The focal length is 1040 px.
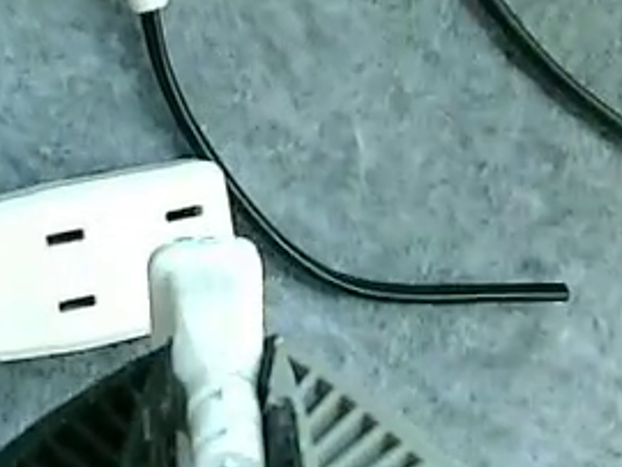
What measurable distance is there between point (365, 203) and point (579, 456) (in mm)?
87

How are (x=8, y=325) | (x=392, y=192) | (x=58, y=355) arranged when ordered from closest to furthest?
1. (x=8, y=325)
2. (x=58, y=355)
3. (x=392, y=192)

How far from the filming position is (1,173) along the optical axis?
0.196 meters

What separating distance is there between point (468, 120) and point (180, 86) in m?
0.066

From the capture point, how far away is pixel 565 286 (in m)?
0.242

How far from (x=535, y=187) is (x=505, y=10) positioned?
0.041m

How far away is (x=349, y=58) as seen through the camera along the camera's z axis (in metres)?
0.218

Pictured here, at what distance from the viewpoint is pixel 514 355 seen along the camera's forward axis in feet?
0.806

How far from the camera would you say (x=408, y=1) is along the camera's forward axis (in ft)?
0.726

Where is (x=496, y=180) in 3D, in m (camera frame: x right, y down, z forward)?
(0.042, -0.012, 0.236)

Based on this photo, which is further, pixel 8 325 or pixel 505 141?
pixel 505 141

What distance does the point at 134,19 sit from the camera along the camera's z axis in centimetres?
20.0

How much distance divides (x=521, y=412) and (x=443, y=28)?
0.303 feet

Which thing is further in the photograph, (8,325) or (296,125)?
(296,125)

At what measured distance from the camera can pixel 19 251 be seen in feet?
0.592

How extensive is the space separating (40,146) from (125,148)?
0.017 m

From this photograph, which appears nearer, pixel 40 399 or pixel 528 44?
pixel 40 399

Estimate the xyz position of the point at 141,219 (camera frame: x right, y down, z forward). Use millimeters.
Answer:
(-31, -3, 187)

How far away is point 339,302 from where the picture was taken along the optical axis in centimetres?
22.7

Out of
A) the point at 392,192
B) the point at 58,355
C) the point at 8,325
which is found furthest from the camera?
the point at 392,192

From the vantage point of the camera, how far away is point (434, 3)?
224 millimetres

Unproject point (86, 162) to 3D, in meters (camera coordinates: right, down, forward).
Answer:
(-0.044, -0.014, 0.202)

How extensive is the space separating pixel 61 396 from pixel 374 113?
88mm
